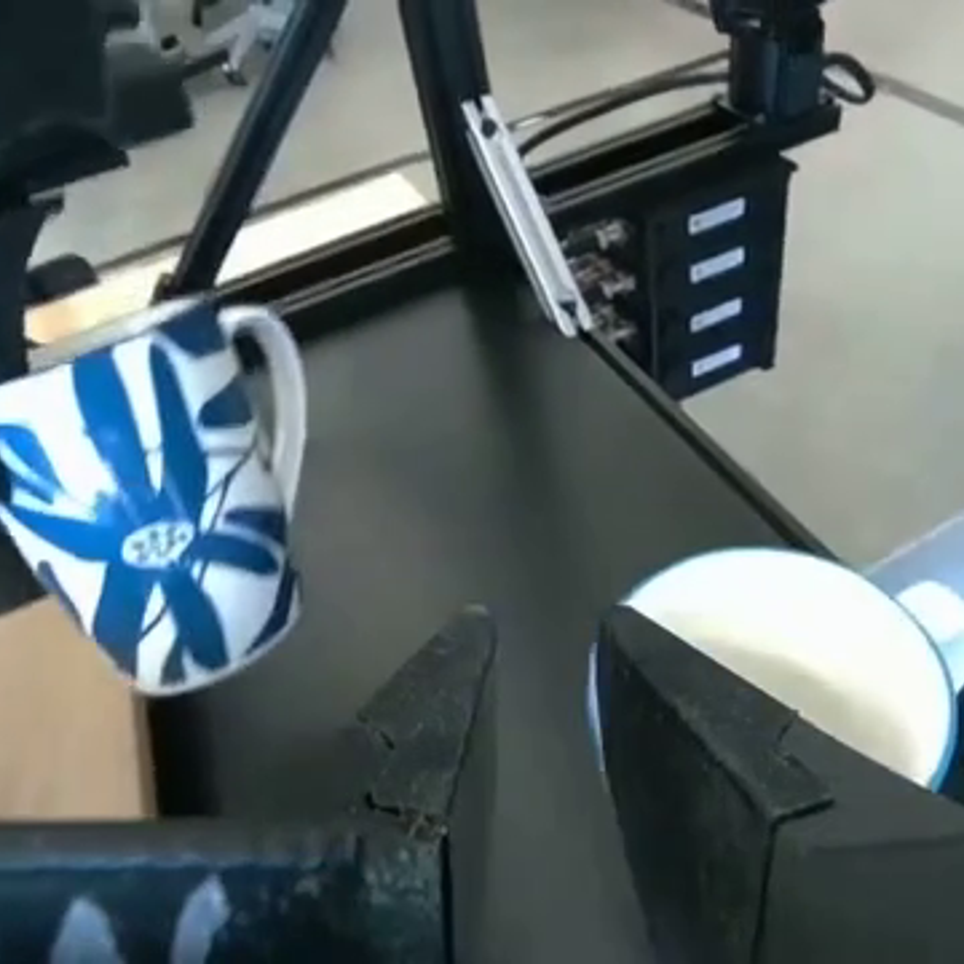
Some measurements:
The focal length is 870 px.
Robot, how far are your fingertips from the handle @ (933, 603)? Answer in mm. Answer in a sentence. That's about 157 mm.
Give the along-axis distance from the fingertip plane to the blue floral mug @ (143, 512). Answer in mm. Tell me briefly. Approx. 131 mm.
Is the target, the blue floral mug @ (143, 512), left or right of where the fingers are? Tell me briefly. Hmm, left.
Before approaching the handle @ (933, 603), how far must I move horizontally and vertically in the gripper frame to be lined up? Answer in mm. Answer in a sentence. Move 109 mm right and 48 mm down.
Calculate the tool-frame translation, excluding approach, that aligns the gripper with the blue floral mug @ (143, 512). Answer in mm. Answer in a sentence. You'd move 102 mm left and 34 mm down.
